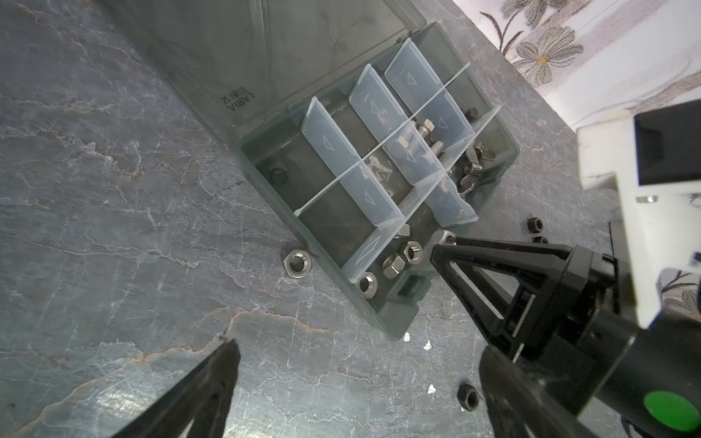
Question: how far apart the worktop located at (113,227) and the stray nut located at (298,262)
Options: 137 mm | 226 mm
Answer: 137 mm

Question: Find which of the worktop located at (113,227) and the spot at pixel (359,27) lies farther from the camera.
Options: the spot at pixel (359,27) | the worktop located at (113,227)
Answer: the spot at pixel (359,27)

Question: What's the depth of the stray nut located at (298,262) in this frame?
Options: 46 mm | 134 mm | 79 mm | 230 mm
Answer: 230 mm

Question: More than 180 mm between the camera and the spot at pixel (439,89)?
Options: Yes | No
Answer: Yes

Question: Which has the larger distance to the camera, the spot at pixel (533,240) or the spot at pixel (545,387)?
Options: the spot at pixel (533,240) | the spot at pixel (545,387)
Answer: the spot at pixel (533,240)

